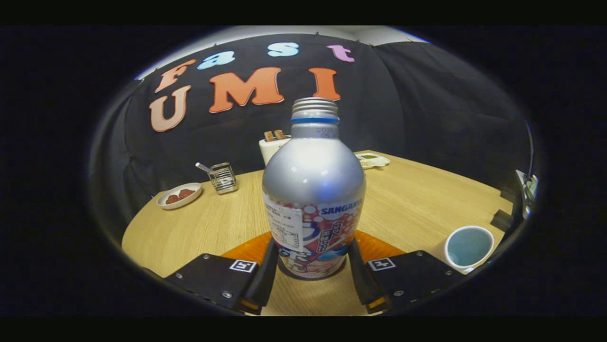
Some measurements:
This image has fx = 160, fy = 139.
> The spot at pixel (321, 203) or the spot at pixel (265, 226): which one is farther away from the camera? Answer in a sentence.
Comparing the spot at pixel (321, 203) with the spot at pixel (265, 226), the object at greater depth is the spot at pixel (265, 226).
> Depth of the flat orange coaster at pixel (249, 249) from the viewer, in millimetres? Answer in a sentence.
From the lens, the flat orange coaster at pixel (249, 249) is about 100 millimeters away.
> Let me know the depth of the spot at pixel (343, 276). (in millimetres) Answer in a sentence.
From where the picture was taken, the spot at pixel (343, 276) is about 139 millimeters away.
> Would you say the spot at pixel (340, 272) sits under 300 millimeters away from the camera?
yep
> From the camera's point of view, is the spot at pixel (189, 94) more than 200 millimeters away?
yep
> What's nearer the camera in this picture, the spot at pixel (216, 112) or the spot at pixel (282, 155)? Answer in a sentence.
Comparing how far the spot at pixel (216, 112) and the spot at pixel (282, 155) are from the camera, the nearer is the spot at pixel (282, 155).
